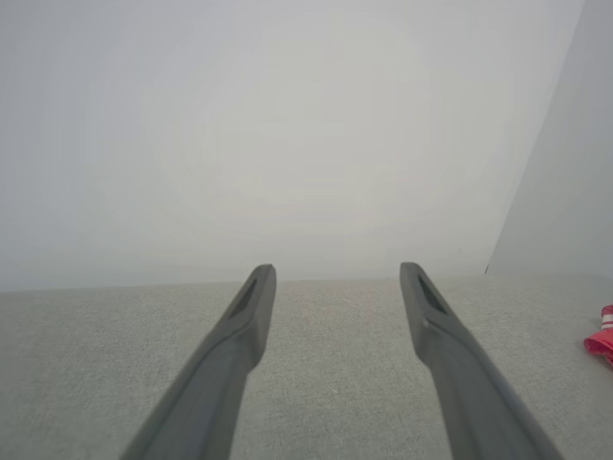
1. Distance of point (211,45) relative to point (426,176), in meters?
About 0.417 m, straight-line.
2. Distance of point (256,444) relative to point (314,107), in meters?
About 0.458 m, straight-line.
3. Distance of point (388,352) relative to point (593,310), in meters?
About 0.339 m, straight-line.
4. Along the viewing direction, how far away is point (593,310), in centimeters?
It's roughly 37.7 cm from the lens.
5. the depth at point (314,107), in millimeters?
About 508 mm.
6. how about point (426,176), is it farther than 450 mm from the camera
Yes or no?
yes
